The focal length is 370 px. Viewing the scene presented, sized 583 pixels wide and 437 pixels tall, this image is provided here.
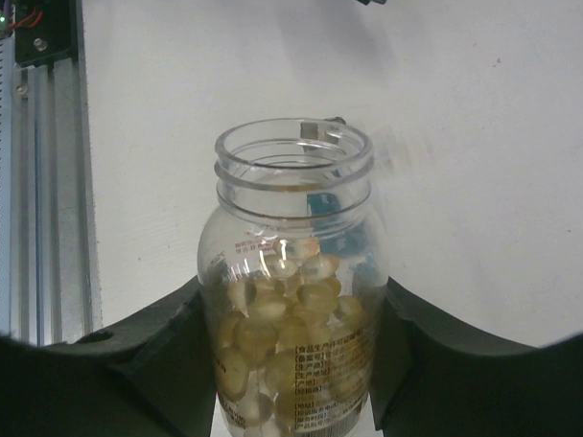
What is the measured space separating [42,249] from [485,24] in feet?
1.581

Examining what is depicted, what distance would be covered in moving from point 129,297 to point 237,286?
0.282m

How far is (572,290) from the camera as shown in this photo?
0.282m

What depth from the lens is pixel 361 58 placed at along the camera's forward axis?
370 millimetres

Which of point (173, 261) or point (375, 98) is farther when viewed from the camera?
point (375, 98)

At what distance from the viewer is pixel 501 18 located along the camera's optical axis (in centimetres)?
36.3

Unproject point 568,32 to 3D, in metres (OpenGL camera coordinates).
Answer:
(0.262, 0.177, -0.349)

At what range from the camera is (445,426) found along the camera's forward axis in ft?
0.216

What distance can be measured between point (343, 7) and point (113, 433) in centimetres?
42.8

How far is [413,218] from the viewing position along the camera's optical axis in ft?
1.036

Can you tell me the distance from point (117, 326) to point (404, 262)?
25.9 centimetres

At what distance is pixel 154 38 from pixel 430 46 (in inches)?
11.52

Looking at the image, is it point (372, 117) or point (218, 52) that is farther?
point (218, 52)

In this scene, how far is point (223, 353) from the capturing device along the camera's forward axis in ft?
0.316

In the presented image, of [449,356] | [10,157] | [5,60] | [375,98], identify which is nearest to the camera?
[449,356]

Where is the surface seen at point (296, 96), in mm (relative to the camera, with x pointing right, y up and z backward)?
(5, 120, -367)

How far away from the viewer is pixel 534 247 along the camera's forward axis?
0.295 meters

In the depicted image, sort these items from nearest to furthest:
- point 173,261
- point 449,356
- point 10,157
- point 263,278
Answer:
point 449,356
point 263,278
point 173,261
point 10,157

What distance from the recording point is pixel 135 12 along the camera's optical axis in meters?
0.430

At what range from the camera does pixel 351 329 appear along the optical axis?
8.9cm

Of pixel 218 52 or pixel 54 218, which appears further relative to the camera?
pixel 218 52

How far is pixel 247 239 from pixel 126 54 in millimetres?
417

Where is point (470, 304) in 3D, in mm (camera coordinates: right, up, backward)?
(141, -68, -289)
